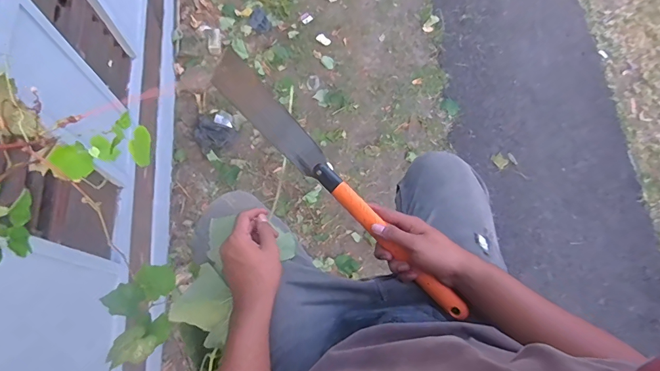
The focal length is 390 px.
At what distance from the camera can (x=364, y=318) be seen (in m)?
0.562

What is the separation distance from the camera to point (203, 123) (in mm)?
2538

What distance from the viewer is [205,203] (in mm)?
2549

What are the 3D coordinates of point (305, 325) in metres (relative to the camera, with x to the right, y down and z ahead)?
(-0.036, 0.203, 0.568)

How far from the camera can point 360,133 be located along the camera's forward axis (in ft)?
8.749

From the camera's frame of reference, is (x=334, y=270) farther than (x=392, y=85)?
No

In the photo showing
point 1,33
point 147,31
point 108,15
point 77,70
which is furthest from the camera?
point 147,31

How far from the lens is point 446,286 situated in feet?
1.865

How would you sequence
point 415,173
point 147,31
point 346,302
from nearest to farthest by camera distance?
point 346,302, point 415,173, point 147,31

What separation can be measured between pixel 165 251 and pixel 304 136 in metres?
1.889

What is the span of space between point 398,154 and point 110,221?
1726mm

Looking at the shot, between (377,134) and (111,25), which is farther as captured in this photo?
(377,134)

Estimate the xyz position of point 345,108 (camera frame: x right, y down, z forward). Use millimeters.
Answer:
(108, -540, 2733)

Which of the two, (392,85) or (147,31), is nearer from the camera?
(147,31)

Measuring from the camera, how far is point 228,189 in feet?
8.392

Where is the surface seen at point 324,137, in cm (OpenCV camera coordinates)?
(-3.9, -32.9, 267.2)

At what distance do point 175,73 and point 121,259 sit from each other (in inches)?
56.53

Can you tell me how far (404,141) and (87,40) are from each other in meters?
1.861

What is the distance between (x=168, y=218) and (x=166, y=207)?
7.0 centimetres

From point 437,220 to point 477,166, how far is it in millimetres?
2162

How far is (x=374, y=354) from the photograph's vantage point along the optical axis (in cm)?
42.7

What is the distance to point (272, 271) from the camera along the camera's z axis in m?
0.555

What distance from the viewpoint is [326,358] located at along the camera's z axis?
0.450 metres
